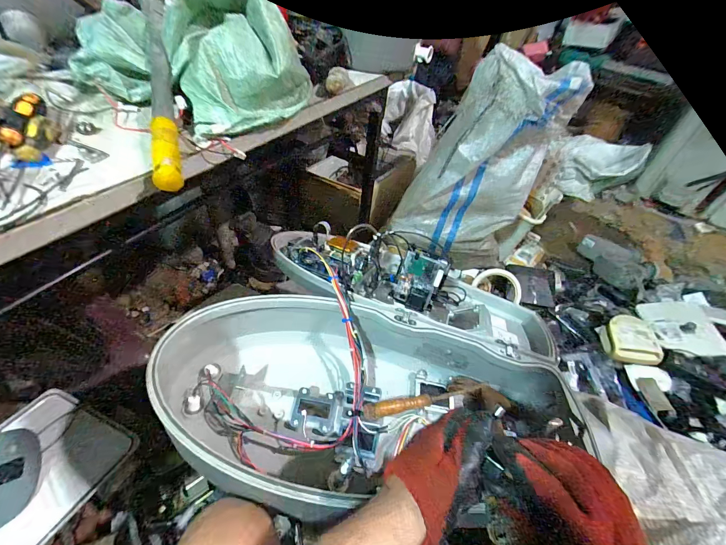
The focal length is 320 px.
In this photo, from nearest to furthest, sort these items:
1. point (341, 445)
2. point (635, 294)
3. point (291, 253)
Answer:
point (341, 445)
point (291, 253)
point (635, 294)

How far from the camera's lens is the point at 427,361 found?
1.915 feet

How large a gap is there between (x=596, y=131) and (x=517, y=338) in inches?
62.97

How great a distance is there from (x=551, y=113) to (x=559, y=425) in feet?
2.245

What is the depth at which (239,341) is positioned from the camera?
0.565m

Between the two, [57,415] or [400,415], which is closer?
[400,415]

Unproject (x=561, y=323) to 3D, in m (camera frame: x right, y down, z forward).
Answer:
(0.701, 0.182, 1.118)

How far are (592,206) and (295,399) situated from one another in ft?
5.873

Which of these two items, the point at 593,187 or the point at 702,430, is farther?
the point at 593,187

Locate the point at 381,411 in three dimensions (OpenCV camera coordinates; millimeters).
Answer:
(29, 218, 498)

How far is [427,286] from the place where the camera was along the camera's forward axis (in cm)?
60.5

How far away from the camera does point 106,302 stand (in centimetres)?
102.1

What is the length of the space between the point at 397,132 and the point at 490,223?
0.615 m

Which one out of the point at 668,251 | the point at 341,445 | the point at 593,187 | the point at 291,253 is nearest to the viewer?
the point at 341,445

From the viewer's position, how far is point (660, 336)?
0.920 metres

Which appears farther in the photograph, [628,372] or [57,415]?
[628,372]

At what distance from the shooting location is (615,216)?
1509 mm

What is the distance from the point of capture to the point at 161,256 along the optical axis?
43.32 inches

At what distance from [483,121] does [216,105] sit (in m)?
0.652

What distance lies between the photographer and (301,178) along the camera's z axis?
1162 mm

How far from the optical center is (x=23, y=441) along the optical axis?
2.105 feet

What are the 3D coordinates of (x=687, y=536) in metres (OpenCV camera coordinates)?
(0.400, 0.325, 0.390)

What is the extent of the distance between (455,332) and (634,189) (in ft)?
5.778
